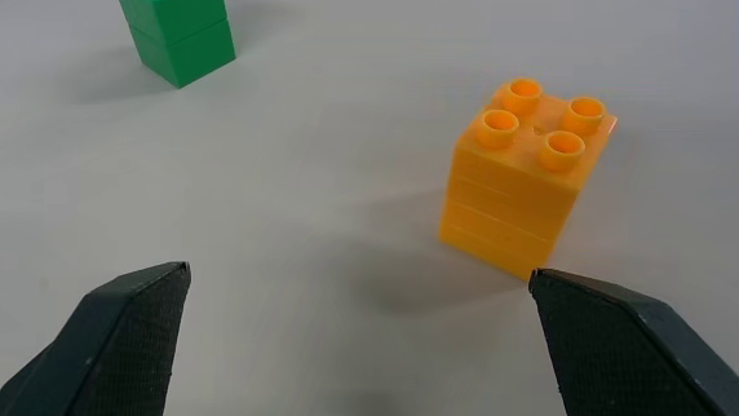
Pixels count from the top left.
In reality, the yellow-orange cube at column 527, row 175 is 34 millimetres wide.
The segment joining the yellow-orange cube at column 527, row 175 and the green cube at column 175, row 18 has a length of 161 millimetres.
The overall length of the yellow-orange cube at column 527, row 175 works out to 52 millimetres.
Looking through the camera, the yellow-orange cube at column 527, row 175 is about 134 millimetres away.
